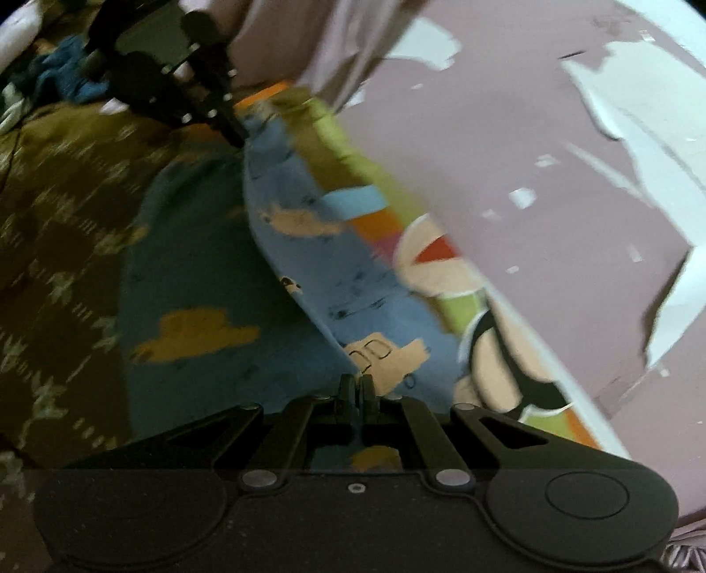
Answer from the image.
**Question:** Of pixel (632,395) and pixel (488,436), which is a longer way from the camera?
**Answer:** Pixel (632,395).

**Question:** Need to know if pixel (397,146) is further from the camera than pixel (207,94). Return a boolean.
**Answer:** True

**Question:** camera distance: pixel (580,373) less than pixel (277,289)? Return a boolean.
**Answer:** False

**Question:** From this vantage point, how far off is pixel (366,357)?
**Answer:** 26.3 cm.

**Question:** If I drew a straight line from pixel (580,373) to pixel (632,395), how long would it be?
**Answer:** 9.0 cm.

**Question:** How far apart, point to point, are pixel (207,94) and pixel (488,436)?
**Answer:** 31.6 cm.

